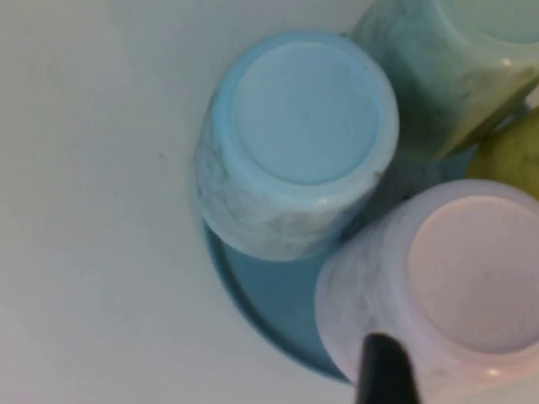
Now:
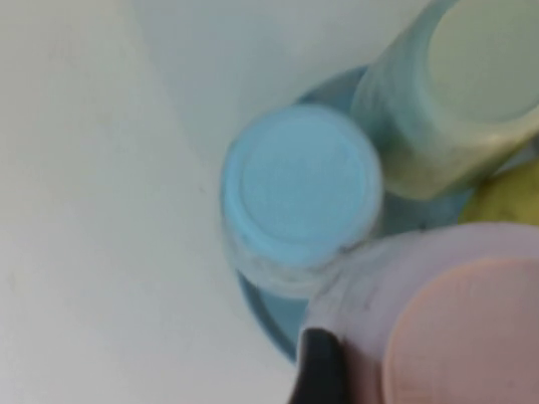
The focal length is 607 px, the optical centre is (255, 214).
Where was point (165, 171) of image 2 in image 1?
[121, 130]
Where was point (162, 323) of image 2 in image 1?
[110, 299]
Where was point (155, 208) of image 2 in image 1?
[107, 170]
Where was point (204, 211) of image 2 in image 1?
[163, 176]
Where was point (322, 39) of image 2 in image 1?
[299, 0]
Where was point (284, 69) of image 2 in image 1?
[257, 29]
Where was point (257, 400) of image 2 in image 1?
[216, 388]
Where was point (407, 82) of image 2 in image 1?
out of view
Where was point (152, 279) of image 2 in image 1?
[100, 250]
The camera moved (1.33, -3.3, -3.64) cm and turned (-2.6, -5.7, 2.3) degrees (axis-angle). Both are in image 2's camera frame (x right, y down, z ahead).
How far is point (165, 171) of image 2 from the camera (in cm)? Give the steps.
Match in image 1: (121, 130)
Lens distortion: small
Corrected for the turn = (121, 130) rotated by (2.6, 5.7, -2.3) degrees = (179, 108)
Shift in y = 108 − 171 = -63 px
Pixels from centre = 108 − 214 = -106 px
Depth = (focal length × move down − pixels from centre × move ahead) ÷ shift = (607 × (-3.3) − (-106) × (-3.64)) ÷ (-63) = (-2003.1 − 385.84) ÷ (-63) = -2388.94 ÷ (-63) = 37.9 cm
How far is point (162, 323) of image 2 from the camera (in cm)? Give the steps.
Match in image 1: (110, 299)
Lens distortion: small
Corrected for the turn = (110, 299) rotated by (2.6, 5.7, -2.3) degrees = (176, 274)
Shift in y = 274 − 323 = -49 px
Pixels from centre = 274 − 214 = 60 px
Depth = (focal length × move down − pixels from centre × move ahead) ÷ shift = (607 × (-3.3) − 60 × (-3.64)) ÷ (-49) = (-2003.1 − (-218.4)) ÷ (-49) = -1784.7 ÷ (-49) = 36.4 cm
